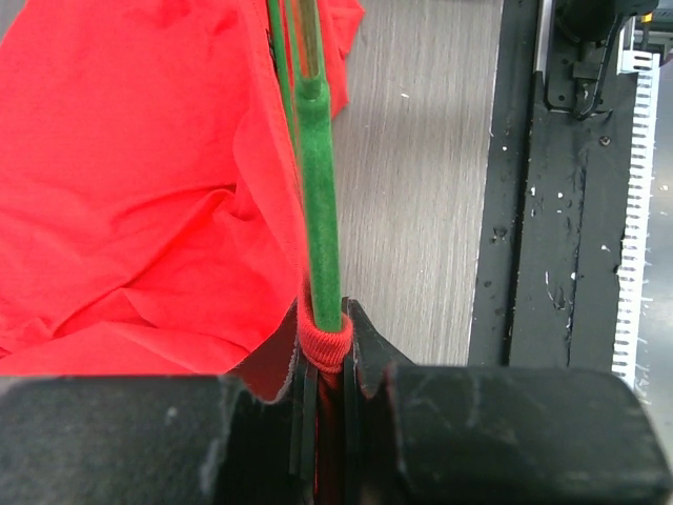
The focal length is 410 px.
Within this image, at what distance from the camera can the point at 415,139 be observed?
0.451 m

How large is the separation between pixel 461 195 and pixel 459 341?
15.6cm

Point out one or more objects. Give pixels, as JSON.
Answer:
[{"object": "hanger", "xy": [315, 189]}]

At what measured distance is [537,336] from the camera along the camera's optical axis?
0.429 meters

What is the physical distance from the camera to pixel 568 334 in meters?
0.426

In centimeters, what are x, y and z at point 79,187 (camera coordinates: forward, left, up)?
(45.9, 29.0, 7.5)

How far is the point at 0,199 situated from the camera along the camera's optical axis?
464 millimetres

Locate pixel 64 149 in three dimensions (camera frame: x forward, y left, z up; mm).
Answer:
(465, 311, 119)

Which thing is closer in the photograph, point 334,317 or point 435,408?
point 435,408

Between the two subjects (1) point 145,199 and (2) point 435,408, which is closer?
(2) point 435,408

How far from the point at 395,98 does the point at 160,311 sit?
1.123 feet

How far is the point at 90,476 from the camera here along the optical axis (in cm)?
2.9

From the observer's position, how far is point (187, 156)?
45.7 cm

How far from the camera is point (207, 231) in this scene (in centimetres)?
44.6

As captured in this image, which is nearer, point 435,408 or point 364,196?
point 435,408

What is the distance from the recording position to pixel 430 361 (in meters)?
0.434

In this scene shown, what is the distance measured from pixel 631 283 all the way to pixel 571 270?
0.202 ft

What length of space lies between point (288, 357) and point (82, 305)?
1.441 feet
